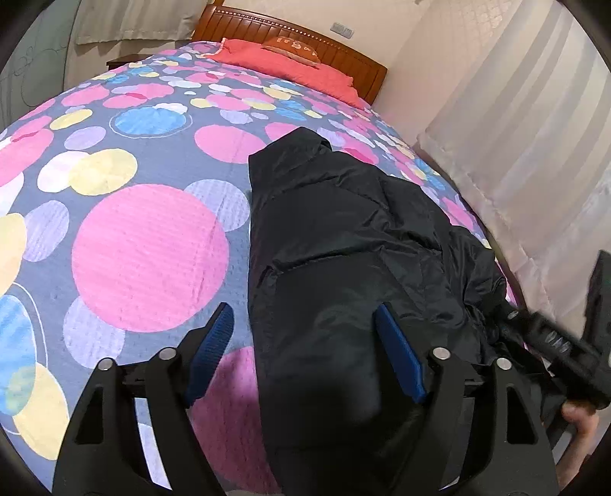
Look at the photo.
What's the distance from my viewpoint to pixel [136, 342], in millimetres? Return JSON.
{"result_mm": 131}
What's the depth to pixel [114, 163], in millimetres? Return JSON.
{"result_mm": 212}
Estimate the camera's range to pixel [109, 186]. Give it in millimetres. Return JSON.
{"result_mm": 191}
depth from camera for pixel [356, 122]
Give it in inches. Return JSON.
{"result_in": 33.9}
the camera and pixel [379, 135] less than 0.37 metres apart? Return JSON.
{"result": false}
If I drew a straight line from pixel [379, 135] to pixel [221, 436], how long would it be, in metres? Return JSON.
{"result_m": 1.063}
